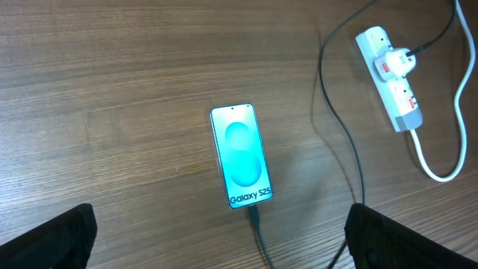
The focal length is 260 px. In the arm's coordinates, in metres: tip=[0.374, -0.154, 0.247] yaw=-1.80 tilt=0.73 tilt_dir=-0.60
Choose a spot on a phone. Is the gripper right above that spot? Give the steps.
Phone: at (241, 152)
Going straight down, the gripper lands at: (160, 192)
Gap right in the picture ≈ 0.111 m
Gap up in the picture ≈ 0.056 m
Picture right, in the arm's axes = (cos(yaw), sin(yaw)) = (cos(-1.80), sin(-1.80)) = (-0.227, -0.974)
Picture up, in the arm's axes = (-sin(yaw), cos(yaw)) = (0.974, -0.227)
Move = gap right × picture right + gap up × picture up = 0.111 × (-0.227, -0.974) + 0.056 × (0.974, -0.227) = (0.029, -0.121) m
New position = tip + move = (0.374, -0.154) + (0.029, -0.121) = (0.403, -0.275) m
Length of the move = √(0.029² + (-0.121)²) = 0.124 m
Lined up (within 0.02 m)? 0.124 ≥ 0.02, so no
